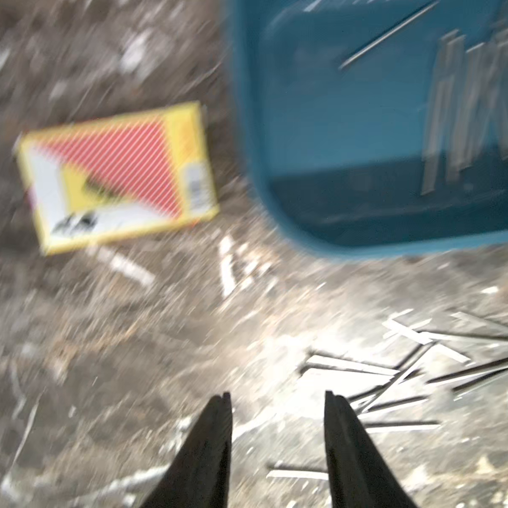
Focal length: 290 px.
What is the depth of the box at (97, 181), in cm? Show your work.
Real size: about 11.1 cm
Endpoints: (28, 195), (208, 160)
Size in the image = sqrt((208 - 28)^2 + (195 - 160)^2) = 183 px
Depth = focal length * real size / size in the image = 290 * 11.1 / 183 = 17.6 cm
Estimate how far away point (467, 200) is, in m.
0.198
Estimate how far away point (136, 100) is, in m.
0.189
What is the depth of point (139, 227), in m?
0.178
